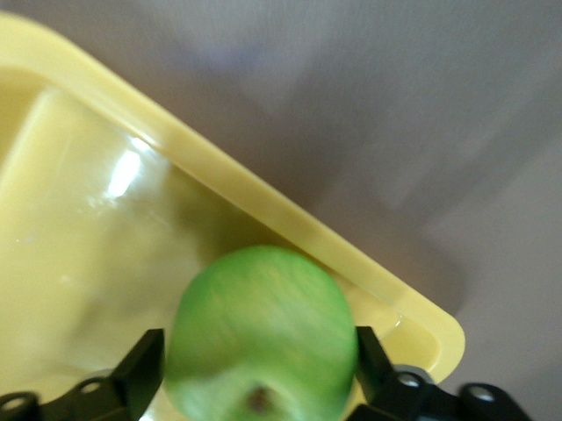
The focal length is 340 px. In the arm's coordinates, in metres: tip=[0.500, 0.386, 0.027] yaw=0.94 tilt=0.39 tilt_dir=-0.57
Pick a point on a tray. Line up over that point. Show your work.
Tray: pixel (263, 210)
Going straight down, the gripper lands at: (261, 299)
Offset right in the image ~ 0.004 m
Offset up in the image ~ 0.071 m
Image right, in the arm's axes = (cos(yaw), sin(yaw)) = (cos(0.94), sin(0.94)) = (0.590, 0.808)
Image up, in the arm's axes = (-sin(yaw), cos(yaw)) = (-0.808, 0.590)
Move = offset right * image right + offset up * image up = 0.004 * (0.590, 0.808) + 0.071 * (-0.808, 0.590) = (-0.055, 0.045) m
Target = tip + move = (0.500, 0.386) + (-0.055, 0.045) = (0.445, 0.431) m
Distance to move = sqrt((-0.055)**2 + 0.045**2) = 0.071 m
Lined up before the move (within 0.02 m)? 0.071 >= 0.02, so no
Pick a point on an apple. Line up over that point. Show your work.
Apple: pixel (263, 308)
Going straight down, the gripper lands at: (261, 299)
Offset right in the image ~ 0.003 m
Offset up in the image ~ 0.045 m, ignoring height (the point only appears below the landing spot because of the viewpoint)
Image right, in the arm's axes = (cos(yaw), sin(yaw)) = (cos(0.94), sin(0.94)) = (0.590, 0.808)
Image up, in the arm's axes = (-sin(yaw), cos(yaw)) = (-0.808, 0.590)
Move = offset right * image right + offset up * image up = 0.003 * (0.590, 0.808) + 0.045 * (-0.808, 0.590) = (-0.035, 0.029) m
Target = tip + move = (0.500, 0.386) + (-0.035, 0.029) = (0.465, 0.415) m
Distance to move = sqrt((-0.035)**2 + 0.029**2) = 0.045 m
Lined up before the move (within 0.02 m)? 0.045 >= 0.02, so no
